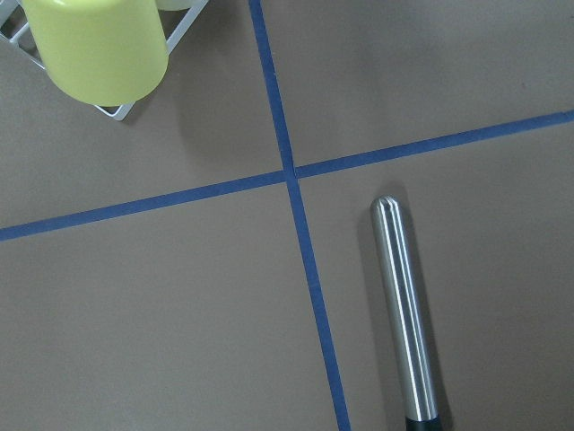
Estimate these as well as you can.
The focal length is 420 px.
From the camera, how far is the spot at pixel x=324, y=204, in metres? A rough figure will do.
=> 0.34 metres.
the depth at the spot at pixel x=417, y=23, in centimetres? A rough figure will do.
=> 35 centimetres.
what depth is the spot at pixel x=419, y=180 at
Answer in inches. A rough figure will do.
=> 14 inches.
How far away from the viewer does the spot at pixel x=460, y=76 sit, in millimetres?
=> 346 millimetres.
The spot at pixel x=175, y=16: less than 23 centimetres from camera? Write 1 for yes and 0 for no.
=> 0
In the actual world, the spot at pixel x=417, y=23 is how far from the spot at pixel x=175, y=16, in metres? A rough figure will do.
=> 0.20 metres.
